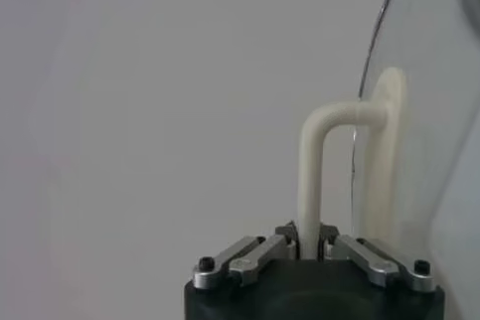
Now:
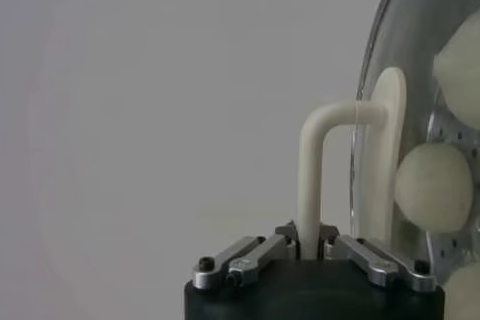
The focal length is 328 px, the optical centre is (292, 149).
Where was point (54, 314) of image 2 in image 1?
[83, 93]
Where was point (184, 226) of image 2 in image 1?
[222, 11]
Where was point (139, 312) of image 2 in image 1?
[169, 103]
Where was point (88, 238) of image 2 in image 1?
[117, 12]
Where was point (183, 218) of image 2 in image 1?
[222, 1]
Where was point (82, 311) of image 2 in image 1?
[112, 95]
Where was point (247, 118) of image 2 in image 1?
out of view
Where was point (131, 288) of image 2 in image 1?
[162, 77]
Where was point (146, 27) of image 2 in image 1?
out of view
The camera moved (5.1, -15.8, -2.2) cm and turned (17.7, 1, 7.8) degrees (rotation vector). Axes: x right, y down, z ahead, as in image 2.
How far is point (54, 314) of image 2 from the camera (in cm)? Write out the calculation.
Same point in image 1: (83, 93)
Lens distortion: small
Corrected for the turn = (83, 93) rotated by (-17.7, -1, -7.8) degrees = (74, 225)
Disparity in y = 225 − 314 = -89 px
Pixels from centre = 225 − 149 = 76 px
Depth = (focal length × move down − pixels from centre × move ahead) / disparity = (328 × (-15.8) − 76 × (-2.2)) / (-89) = (-5182.4 − (-167.2)) / (-89) = -5015.2 / (-89) = 56.4 cm
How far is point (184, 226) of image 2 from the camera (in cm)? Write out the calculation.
Same point in image 1: (222, 11)
Lens distortion: small
Corrected for the turn = (222, 11) rotated by (-17.7, -1, -7.8) degrees = (211, 129)
Disparity in y = 129 − 226 = -97 px
Pixels from centre = 129 − 149 = -20 px
Depth = (focal length × move down − pixels from centre × move ahead) / disparity = (328 × (-15.8) − (-20) × (-2.2)) / (-97) = (-5182.4 − 44) / (-97) = -5226.4 / (-97) = 53.9 cm
